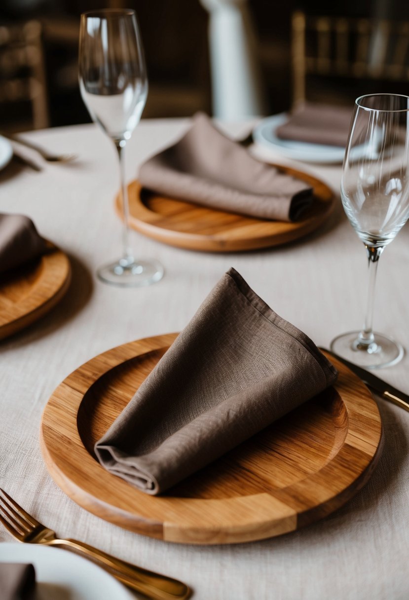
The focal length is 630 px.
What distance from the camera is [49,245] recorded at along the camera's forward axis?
0.87 meters

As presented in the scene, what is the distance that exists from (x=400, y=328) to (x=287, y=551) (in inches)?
14.1

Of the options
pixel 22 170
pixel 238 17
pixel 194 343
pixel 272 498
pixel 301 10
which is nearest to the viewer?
pixel 272 498

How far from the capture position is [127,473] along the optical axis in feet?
1.55

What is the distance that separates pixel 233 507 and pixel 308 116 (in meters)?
0.97

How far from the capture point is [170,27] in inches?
147

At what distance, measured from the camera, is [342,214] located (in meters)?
1.00

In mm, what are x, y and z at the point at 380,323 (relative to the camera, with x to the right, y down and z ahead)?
(205, 28, 739)

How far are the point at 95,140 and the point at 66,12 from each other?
287 centimetres

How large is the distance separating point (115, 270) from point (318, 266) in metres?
0.28

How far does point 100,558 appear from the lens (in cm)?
43

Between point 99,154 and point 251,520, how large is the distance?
3.15 feet

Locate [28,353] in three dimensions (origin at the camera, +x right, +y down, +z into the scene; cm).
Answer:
(-19, 6, 69)

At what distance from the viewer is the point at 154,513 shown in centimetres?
44

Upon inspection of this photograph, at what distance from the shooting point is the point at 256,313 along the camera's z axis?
0.59 meters

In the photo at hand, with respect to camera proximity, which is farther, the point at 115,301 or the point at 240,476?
the point at 115,301

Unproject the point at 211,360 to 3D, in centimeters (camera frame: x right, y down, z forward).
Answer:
(1, 5, 56)

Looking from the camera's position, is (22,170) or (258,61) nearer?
(22,170)

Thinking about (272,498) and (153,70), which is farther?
(153,70)

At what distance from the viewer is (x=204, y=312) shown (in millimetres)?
577

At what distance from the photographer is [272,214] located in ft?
2.92

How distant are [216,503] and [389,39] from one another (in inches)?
136

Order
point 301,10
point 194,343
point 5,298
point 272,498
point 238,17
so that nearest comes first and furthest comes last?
point 272,498 → point 194,343 → point 5,298 → point 238,17 → point 301,10
